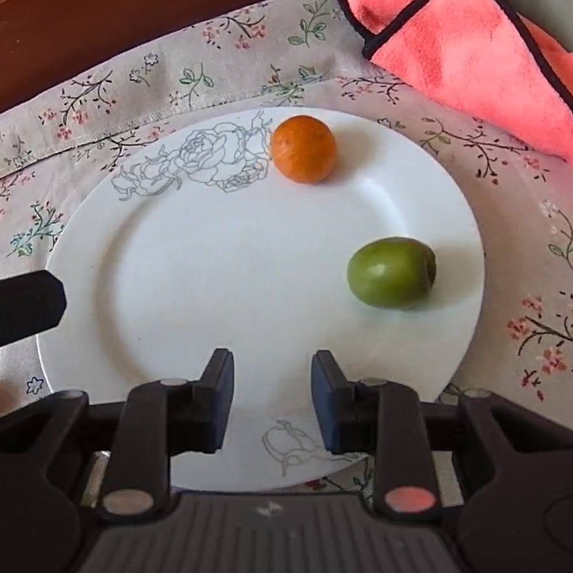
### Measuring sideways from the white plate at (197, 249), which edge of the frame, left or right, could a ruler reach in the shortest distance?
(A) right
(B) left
B

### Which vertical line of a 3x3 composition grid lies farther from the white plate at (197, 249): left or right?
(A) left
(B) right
B

